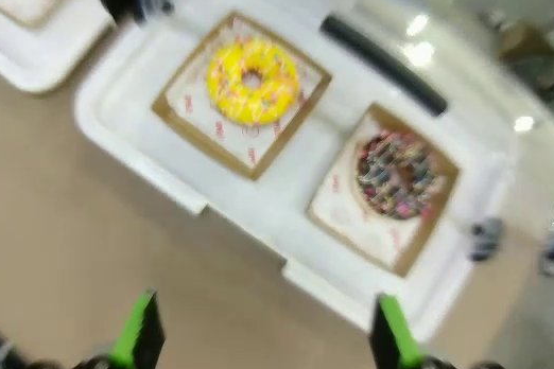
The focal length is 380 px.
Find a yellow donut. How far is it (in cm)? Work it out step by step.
Pixel: (247, 105)
Edges: (207, 81), (298, 81)
Span in the image = 298 − 207 = 91 px
Actual span ≈ 9.1 cm
Distance = focal length × actual span / span in the image = 380 × 9.1 / 91 = 38.0 cm
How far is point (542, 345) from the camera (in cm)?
114.3
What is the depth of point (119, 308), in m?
0.38
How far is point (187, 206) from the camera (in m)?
0.36
